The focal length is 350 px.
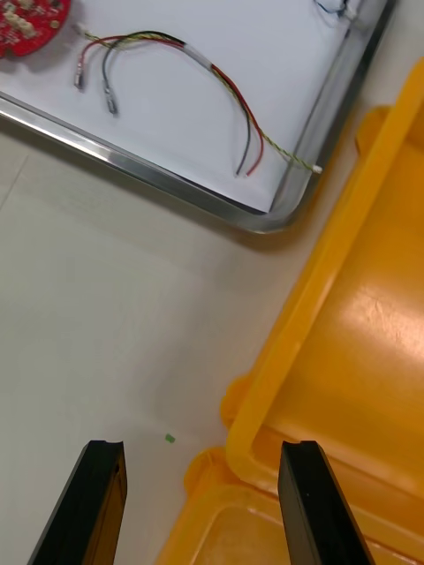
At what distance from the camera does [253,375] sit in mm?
268

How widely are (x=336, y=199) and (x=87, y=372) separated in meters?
0.241

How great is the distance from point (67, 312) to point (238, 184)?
0.164 metres

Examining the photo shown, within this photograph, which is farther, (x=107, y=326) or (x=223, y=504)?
(x=107, y=326)

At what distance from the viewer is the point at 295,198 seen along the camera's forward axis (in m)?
0.276

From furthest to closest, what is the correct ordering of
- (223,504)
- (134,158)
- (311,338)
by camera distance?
(311,338) > (134,158) > (223,504)

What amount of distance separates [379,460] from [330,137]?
10.71 inches

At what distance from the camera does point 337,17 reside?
284 millimetres

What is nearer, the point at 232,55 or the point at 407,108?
the point at 407,108

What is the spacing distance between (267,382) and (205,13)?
11.07 inches

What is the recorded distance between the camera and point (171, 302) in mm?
271

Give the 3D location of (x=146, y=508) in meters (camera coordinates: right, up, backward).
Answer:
(-0.046, -0.178, -0.271)

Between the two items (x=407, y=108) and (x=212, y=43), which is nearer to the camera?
(x=407, y=108)

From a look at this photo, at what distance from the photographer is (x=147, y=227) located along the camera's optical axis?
0.269m

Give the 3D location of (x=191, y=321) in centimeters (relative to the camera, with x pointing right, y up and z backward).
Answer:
(-1.0, -3.1, -27.3)

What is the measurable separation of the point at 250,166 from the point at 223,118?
0.043 m

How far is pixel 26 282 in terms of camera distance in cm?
25.7

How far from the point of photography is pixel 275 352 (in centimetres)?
21.3

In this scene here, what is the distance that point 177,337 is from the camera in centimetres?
27.2

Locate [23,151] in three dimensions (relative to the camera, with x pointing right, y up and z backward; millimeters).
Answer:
(-135, 97, -257)

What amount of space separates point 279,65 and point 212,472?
321mm

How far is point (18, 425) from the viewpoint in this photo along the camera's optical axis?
25.8 centimetres

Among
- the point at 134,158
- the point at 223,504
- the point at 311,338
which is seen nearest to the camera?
the point at 223,504
